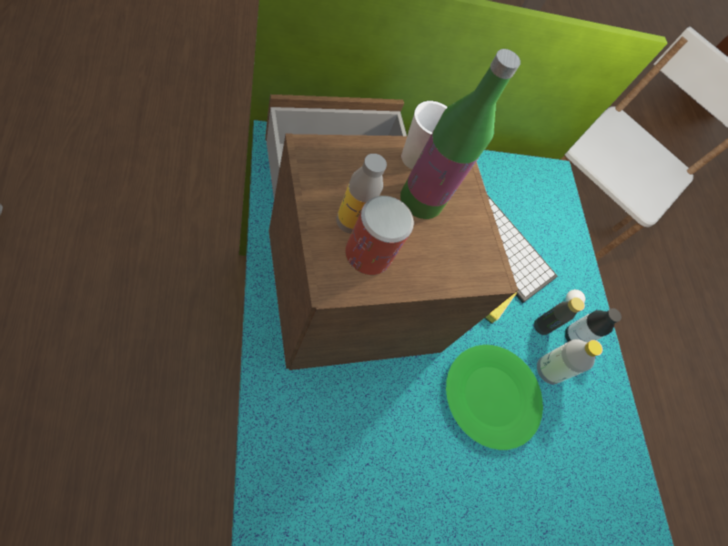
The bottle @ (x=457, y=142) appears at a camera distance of 700 mm.
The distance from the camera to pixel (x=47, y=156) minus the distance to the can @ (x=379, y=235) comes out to 1264 mm.
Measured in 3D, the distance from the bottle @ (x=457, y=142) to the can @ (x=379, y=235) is 162 mm.
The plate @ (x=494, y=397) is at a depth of 1104 mm.
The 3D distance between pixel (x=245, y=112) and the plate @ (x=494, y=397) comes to 1707 mm.
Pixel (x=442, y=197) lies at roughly 810 mm from the camera.
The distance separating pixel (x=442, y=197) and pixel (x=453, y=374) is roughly 438 mm.
